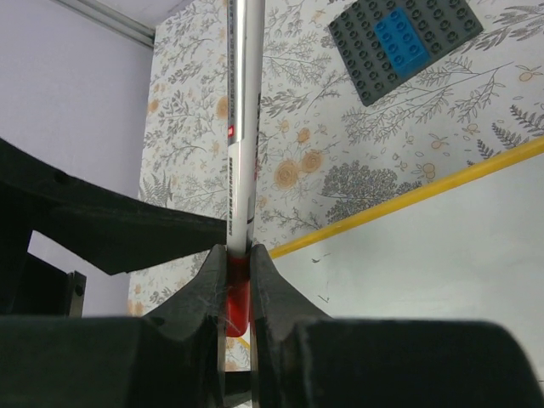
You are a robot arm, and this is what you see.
How much further from the lens than the point at (383,292) is the point at (433,178) in inches?
5
How far would I have to move to get from the point at (178,224) to the point at (208,42) in a straight line in inches?
23
I need to know which is nearer the camera, the point at (408,183) or the point at (178,224).
point at (178,224)
